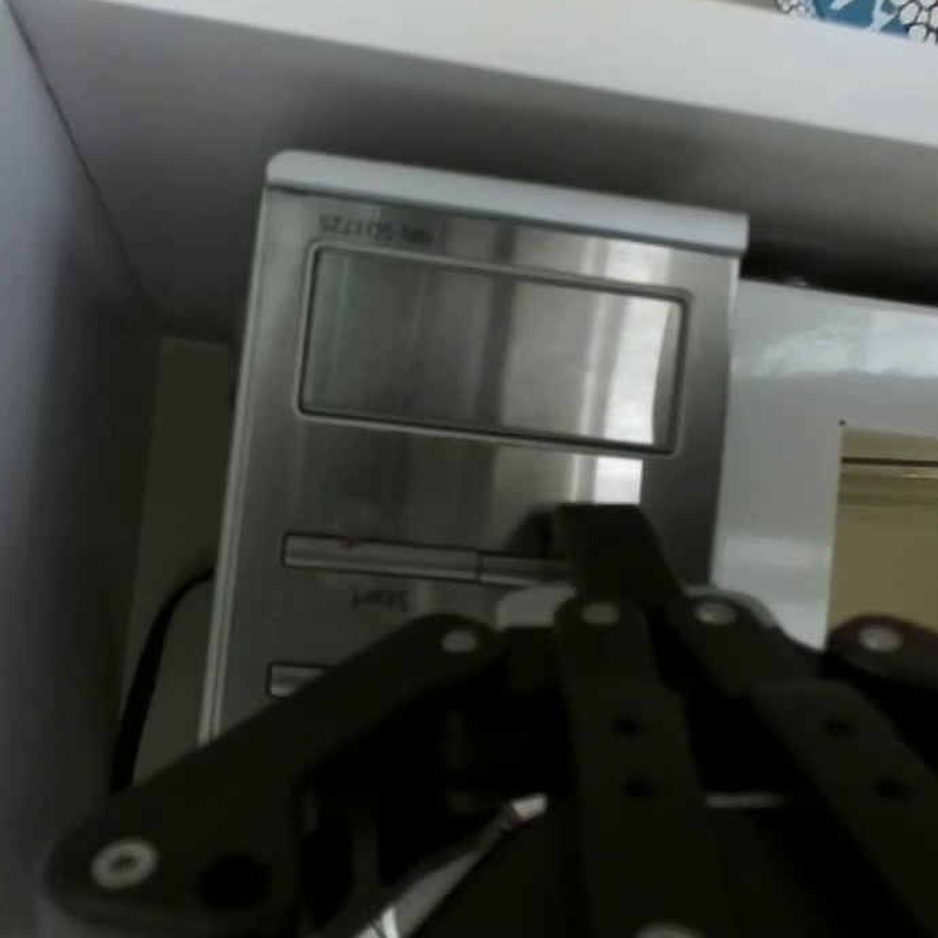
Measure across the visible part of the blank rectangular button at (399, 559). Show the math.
Real size ≈ 3.2 cm
Endpoints: (284, 549), (476, 567)
Apparent size = √((476 - 284)² + (567 - 549)²) = 193 px
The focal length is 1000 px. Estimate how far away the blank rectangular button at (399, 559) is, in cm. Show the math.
Distance = focal length × real size / apparent size = 1000 × 3.2 / 193 = 16.6 cm
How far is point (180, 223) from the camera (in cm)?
27.3
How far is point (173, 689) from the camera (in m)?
0.51
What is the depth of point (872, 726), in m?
0.10
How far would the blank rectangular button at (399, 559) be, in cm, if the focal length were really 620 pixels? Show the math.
Distance = focal length × real size / apparent size = 620 × 3.2 / 193 = 10.3 cm
